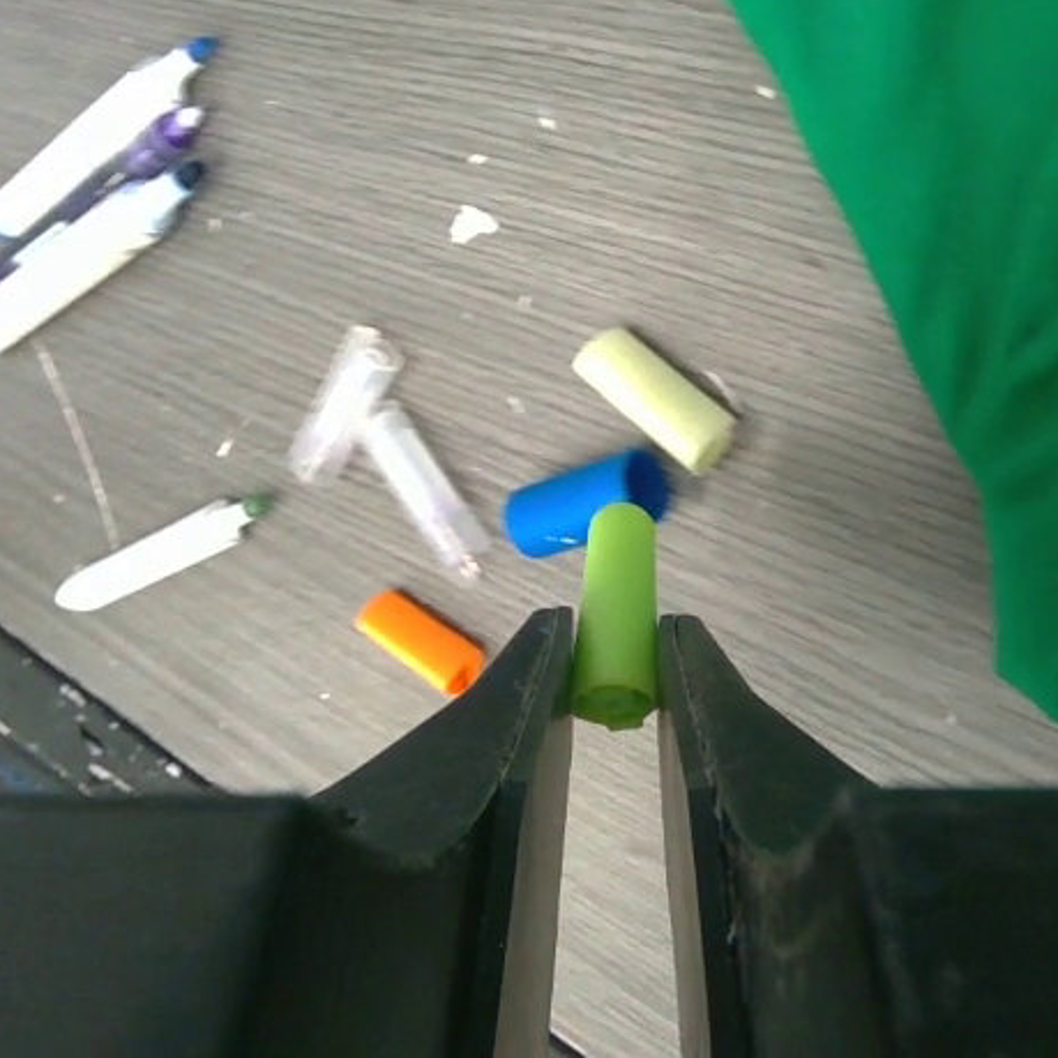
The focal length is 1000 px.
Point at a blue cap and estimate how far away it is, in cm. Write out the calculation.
Location: (552, 510)
Edge pixels: (506, 529), (666, 478)
Span in the image = √((666 - 506)² + (529 - 478)²) = 168 px
Real span ≈ 3.4 cm
Distance from the camera = focal length · real span / span in the image = 1000 · 3.4 / 168 = 20.2 cm
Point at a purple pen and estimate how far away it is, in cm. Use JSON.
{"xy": [164, 141], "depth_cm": 23.5}
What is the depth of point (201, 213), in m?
0.245
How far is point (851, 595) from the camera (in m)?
0.178
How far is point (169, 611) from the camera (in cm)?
29.9
